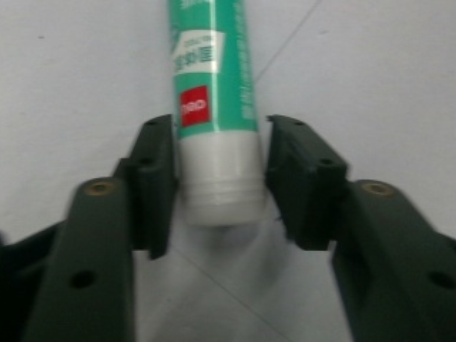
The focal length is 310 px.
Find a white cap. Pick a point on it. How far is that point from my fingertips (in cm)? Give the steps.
Where the fingertips would meet: pixel (214, 157), depth ≈ 10.8 cm
White cap: pixel (223, 183), depth ≈ 8.5 cm
Forward = object depth − fingertip depth = 8.5 − 10.8 = -2.3 cm
Right of the fingertips ≈ 0.1 cm
Down from the fingertips ≈ 0.8 cm
Distance = √(forward² + right² + down²) = √((-2.3)² + 0.1² + 0.8²) = 2.4 cm
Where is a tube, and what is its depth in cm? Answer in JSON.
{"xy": [213, 70], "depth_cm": 8.6}
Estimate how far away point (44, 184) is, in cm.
10.9
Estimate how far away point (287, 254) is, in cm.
10.6
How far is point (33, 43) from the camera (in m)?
0.11
